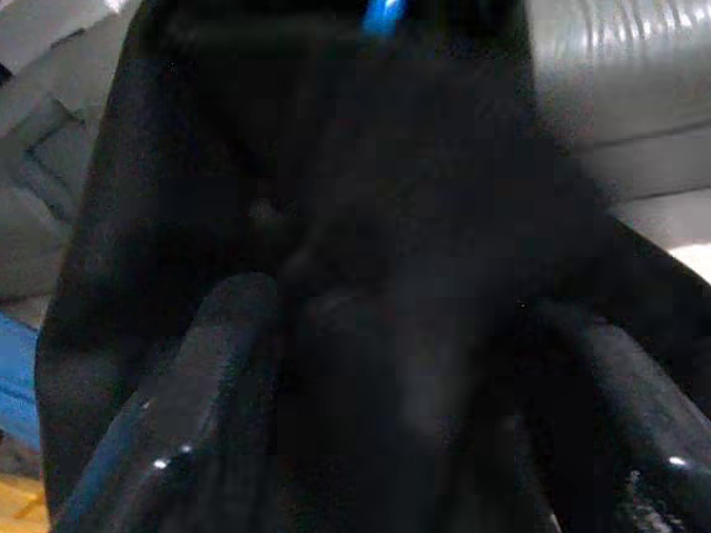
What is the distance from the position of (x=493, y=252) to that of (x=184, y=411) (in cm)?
5.8

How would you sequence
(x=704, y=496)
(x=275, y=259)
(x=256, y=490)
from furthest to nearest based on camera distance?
1. (x=275, y=259)
2. (x=256, y=490)
3. (x=704, y=496)

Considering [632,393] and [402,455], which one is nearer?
[632,393]

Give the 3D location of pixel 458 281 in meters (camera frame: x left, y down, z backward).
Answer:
(-0.019, 0.003, -0.090)

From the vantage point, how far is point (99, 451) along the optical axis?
2.26 inches

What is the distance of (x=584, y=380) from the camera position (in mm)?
70

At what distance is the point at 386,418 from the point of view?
0.300 ft

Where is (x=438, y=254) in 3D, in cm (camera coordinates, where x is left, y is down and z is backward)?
(-1.5, -0.2, -9.0)

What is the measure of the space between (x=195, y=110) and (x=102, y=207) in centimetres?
2.8

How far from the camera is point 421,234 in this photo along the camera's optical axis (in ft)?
0.297

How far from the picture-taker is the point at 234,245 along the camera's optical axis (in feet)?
0.373

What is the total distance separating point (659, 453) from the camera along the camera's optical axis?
2.21 inches

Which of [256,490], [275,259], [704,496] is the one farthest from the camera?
[275,259]

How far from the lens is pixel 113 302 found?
4.11 inches

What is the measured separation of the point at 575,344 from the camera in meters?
0.075

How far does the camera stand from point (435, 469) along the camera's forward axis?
0.091 m

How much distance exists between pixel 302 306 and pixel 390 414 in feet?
0.090

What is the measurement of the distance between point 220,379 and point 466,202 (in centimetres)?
5.1

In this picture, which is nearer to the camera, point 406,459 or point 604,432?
point 604,432

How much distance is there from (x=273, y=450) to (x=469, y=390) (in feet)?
0.123

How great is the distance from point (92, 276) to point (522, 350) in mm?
87

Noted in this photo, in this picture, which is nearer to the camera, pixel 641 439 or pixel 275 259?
pixel 641 439

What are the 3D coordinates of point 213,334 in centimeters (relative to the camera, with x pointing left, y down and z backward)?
(2.1, 1.0, -7.4)
